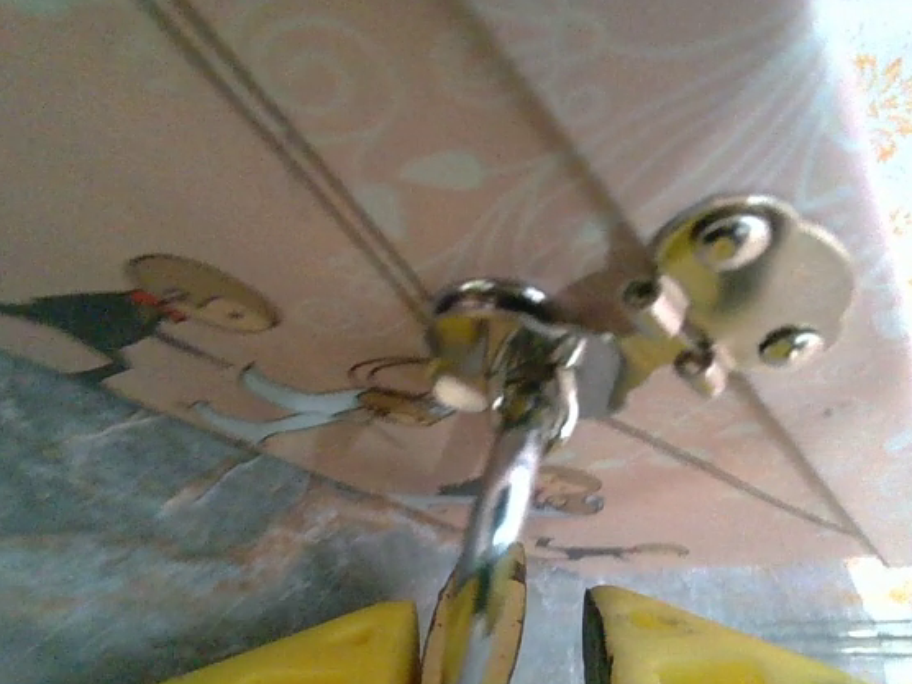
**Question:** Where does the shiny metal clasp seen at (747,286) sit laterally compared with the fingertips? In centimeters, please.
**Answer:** 1.8 cm right

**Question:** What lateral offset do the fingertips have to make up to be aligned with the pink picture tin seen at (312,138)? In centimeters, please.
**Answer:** 1.3 cm left

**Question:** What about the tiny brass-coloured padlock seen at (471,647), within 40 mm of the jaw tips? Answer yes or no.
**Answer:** yes

